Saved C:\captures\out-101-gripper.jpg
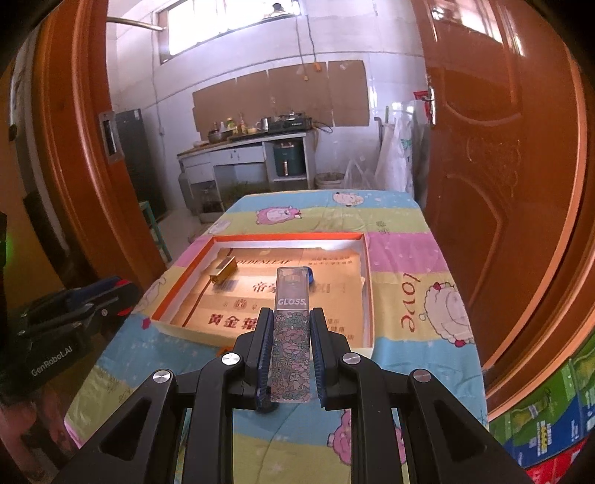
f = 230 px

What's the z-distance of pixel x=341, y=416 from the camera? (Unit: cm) about 18 centimetres
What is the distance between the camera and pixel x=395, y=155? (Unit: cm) about 126 centimetres
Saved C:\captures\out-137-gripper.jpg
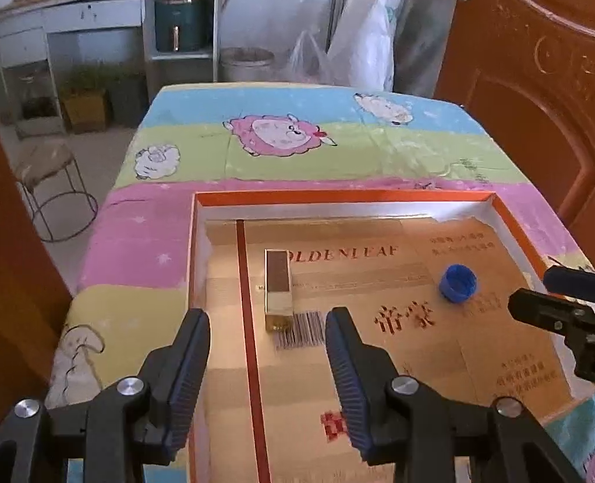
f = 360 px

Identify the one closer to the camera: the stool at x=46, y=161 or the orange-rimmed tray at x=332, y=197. the orange-rimmed tray
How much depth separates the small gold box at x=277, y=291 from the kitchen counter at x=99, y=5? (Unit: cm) about 88 centimetres
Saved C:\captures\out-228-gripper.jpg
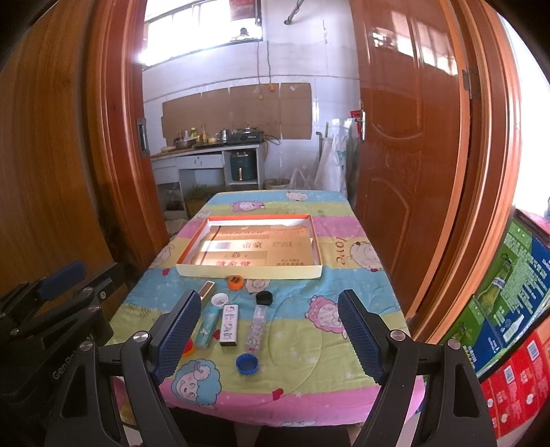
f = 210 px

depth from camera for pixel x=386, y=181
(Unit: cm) about 86 centimetres
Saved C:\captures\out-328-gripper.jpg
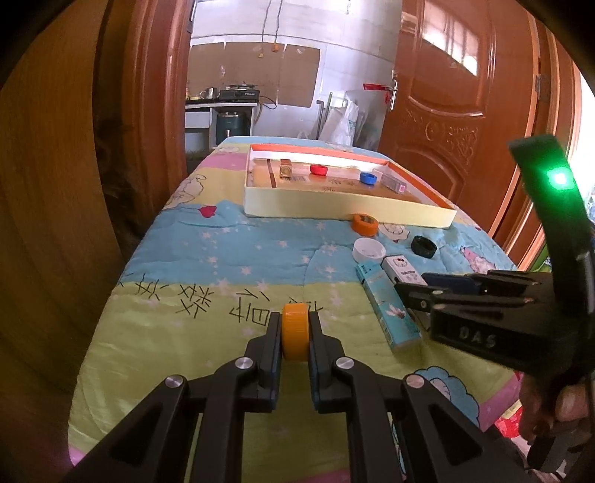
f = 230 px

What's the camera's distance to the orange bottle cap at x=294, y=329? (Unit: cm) about 10 centimetres
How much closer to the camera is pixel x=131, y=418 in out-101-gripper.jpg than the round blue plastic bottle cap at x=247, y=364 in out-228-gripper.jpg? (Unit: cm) 21 centimetres
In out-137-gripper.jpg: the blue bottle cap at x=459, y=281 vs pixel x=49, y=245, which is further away pixel x=49, y=245
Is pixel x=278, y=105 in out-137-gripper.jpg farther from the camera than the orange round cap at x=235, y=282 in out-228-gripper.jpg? yes
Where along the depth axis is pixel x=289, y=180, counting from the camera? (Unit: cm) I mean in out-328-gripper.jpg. about 33 centimetres
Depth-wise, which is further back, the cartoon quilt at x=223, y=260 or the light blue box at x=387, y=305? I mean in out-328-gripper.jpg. the cartoon quilt
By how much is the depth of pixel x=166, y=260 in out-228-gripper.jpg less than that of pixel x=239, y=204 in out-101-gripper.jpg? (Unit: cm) 22 centimetres
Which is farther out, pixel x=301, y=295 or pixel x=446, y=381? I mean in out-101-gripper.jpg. pixel x=446, y=381
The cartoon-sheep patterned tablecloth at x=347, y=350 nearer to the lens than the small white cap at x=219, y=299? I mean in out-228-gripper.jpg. yes
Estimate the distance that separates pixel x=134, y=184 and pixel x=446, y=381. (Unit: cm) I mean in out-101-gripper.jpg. about 294 centimetres
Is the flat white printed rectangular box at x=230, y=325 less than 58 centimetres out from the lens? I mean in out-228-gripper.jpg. yes
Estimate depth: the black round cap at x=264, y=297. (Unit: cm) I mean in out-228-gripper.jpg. about 36 centimetres
